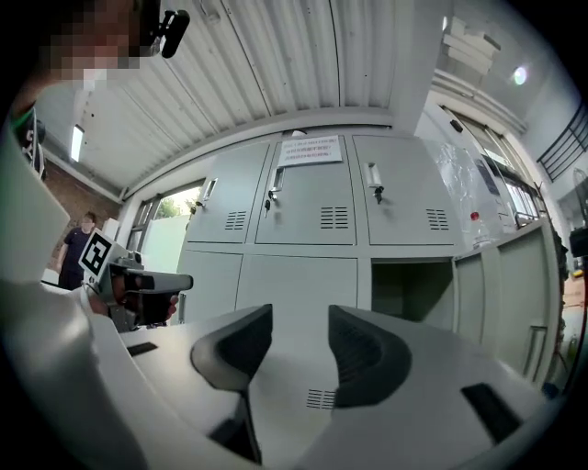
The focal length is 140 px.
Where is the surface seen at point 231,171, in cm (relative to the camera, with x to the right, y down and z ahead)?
(-25.6, -27.0, 49.7)

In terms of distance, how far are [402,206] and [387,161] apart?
0.169 metres

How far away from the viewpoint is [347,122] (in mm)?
1055

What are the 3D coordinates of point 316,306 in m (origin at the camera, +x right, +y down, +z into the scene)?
(0.045, 0.149, 0.285)

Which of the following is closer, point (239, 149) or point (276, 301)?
point (276, 301)

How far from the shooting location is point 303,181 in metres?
0.399

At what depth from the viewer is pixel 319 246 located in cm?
32.6

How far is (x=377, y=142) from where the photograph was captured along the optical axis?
0.393m

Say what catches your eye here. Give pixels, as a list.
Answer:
- door [528,295]

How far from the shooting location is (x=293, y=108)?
112.6 centimetres

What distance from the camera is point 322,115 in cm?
105.0

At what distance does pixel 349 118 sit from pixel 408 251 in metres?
1.393

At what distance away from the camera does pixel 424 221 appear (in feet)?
0.929

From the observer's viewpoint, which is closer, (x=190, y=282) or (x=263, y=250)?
(x=190, y=282)

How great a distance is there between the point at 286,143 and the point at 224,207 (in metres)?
0.334

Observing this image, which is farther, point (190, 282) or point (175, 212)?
point (175, 212)

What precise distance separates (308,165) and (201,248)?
44.0cm

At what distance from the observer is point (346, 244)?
1.034ft
